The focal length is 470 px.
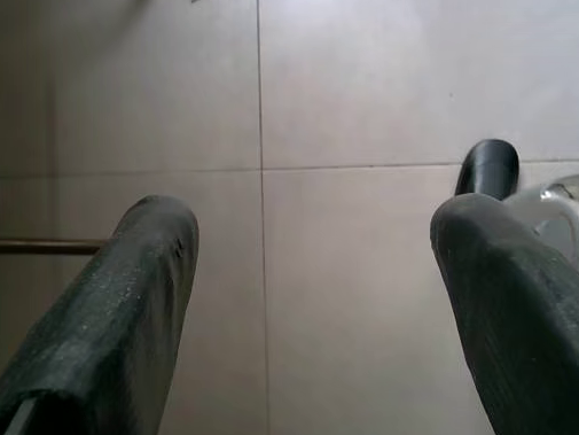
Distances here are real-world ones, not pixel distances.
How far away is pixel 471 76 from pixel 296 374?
491mm

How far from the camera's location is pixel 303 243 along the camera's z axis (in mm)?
682

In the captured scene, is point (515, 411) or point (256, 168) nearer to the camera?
point (515, 411)

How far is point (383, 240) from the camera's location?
65.7 centimetres

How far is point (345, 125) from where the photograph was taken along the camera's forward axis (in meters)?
0.65

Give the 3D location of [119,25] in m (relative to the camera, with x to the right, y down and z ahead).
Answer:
(-0.266, -0.300, 0.713)

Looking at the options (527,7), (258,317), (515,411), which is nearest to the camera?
(515,411)

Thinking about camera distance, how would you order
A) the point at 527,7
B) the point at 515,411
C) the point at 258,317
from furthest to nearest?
1. the point at 258,317
2. the point at 527,7
3. the point at 515,411

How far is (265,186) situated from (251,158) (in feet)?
0.15

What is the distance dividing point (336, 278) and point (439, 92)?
295mm

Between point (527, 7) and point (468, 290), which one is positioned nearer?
point (468, 290)

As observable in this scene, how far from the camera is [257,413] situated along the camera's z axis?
723 mm

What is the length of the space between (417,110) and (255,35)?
0.26m

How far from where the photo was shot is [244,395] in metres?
0.72

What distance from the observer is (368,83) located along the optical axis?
0.64 m

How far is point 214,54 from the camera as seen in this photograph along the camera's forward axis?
683 millimetres

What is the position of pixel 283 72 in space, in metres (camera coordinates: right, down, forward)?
(-0.008, -0.209, 0.664)

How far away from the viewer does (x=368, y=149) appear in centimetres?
64.9

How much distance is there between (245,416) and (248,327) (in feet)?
0.46

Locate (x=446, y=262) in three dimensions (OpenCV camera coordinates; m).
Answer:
(0.032, 0.009, 0.096)

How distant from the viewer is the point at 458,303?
0.09m

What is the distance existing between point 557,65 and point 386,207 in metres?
0.28

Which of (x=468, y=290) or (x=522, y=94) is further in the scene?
(x=522, y=94)
